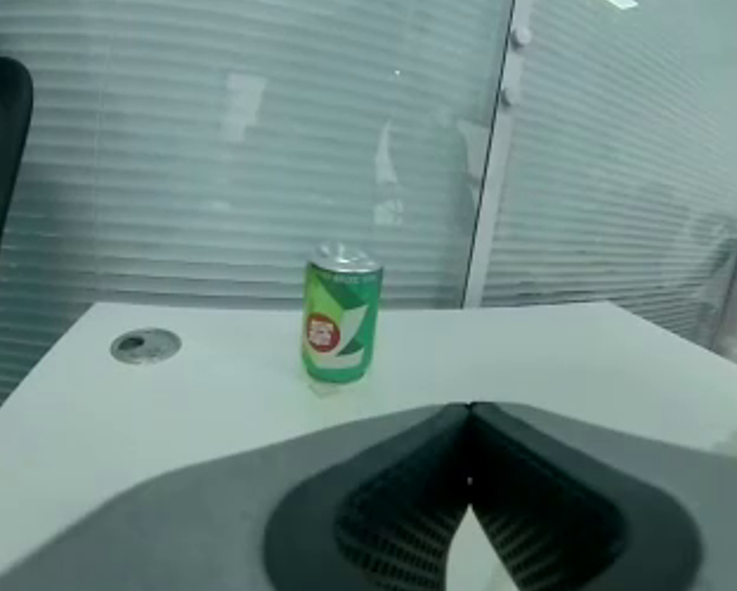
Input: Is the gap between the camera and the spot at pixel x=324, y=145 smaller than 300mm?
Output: No
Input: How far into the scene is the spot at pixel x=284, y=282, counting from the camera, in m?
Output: 0.51m
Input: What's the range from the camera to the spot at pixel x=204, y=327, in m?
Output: 0.40m
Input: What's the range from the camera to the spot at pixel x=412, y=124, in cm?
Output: 46cm
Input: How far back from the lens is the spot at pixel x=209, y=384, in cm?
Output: 31cm
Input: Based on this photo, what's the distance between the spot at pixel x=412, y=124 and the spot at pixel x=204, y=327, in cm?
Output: 36cm
